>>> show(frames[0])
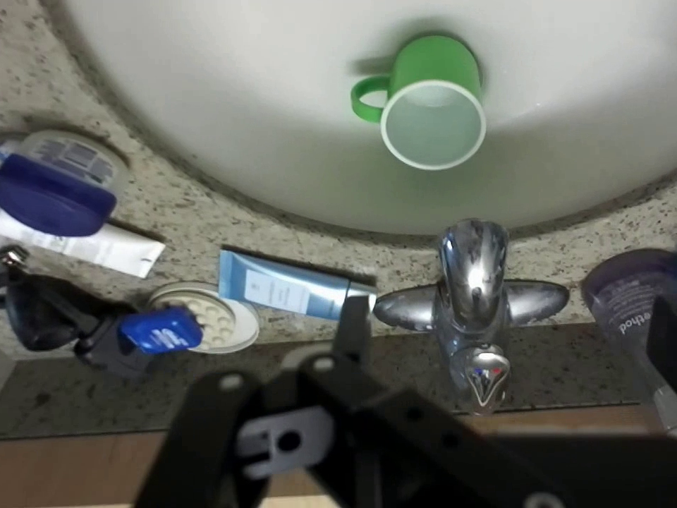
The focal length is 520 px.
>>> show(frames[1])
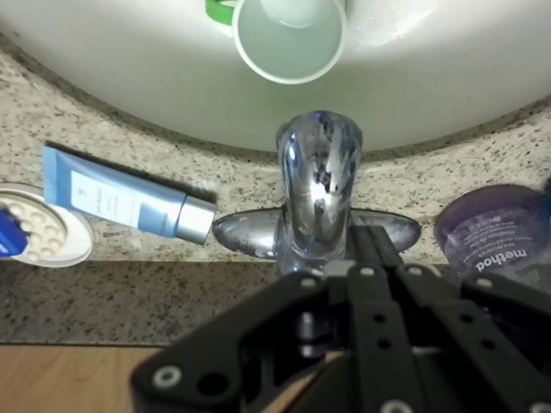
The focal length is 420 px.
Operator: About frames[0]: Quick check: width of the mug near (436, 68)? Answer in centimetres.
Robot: 9.0 centimeters.
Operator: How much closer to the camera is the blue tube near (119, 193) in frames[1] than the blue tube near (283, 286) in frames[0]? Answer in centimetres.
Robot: 10.1 centimeters.
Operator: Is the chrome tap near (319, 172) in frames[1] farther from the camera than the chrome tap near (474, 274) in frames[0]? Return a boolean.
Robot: False
